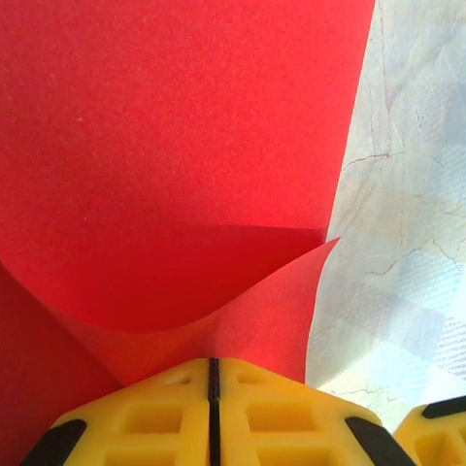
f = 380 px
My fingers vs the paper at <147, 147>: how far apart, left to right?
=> 12 millimetres left
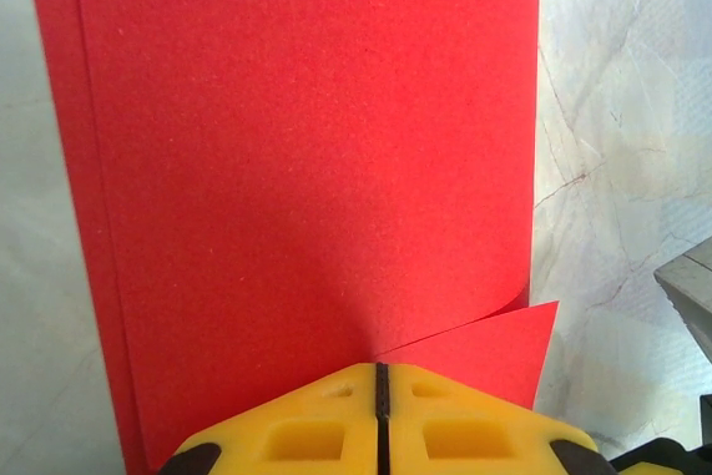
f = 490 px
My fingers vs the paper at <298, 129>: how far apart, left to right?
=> 13 millimetres left
